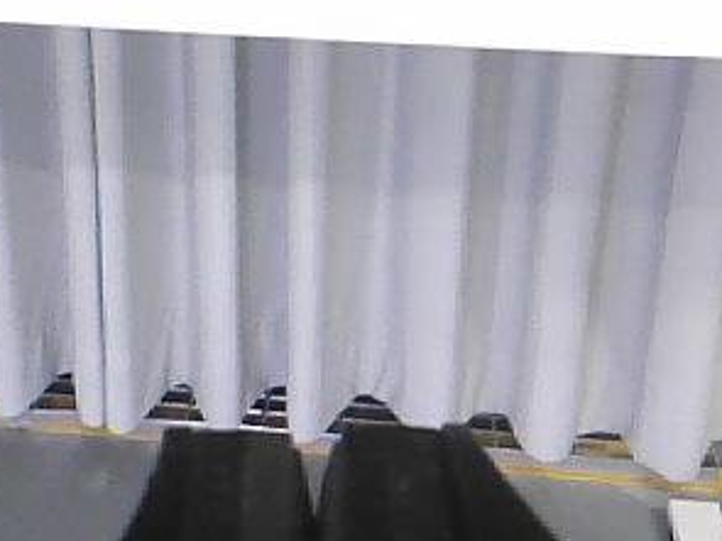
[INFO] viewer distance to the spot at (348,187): 1.46 m
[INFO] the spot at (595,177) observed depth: 1.41 m
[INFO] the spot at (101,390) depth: 1.59 m
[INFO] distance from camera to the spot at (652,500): 1.60 m
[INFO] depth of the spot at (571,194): 1.42 m
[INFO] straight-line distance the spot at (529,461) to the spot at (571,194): 0.40 m
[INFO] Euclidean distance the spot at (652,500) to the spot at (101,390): 0.73 m
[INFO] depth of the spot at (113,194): 1.44 m
